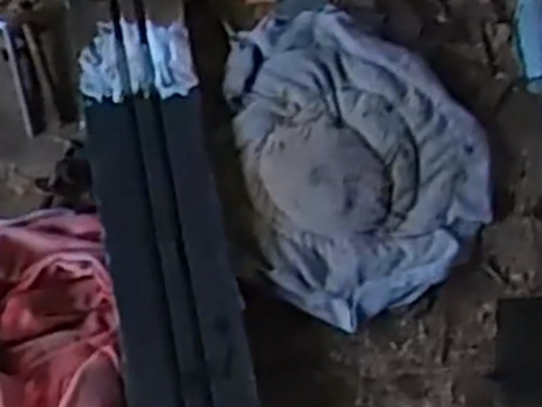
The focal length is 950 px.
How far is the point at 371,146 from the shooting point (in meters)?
0.55

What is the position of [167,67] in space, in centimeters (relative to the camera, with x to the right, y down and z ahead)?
(-6.1, -8.0, 55.5)

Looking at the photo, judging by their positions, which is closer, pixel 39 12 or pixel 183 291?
pixel 183 291

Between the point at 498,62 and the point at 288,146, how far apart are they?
0.14 m

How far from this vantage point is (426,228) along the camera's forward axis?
0.55 metres

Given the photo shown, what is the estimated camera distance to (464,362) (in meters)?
0.53

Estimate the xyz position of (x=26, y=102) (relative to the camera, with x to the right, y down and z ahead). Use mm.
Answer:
(-150, -62, 580)

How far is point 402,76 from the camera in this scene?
22.09 inches

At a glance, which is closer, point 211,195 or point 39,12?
point 211,195

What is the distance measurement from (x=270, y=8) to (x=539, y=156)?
0.19 m

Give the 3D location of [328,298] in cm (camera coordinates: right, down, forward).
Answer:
(3.2, 5.3, 53.5)

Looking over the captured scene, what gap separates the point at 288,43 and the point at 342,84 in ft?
0.14

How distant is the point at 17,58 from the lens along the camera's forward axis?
23.04 inches

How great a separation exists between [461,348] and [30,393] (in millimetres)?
236

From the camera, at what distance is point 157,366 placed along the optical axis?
0.50m

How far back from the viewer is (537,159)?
566 millimetres

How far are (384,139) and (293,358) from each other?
0.445ft

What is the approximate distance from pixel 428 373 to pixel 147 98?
0.22 metres

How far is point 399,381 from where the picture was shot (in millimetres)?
533

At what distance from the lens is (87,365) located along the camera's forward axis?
510 millimetres
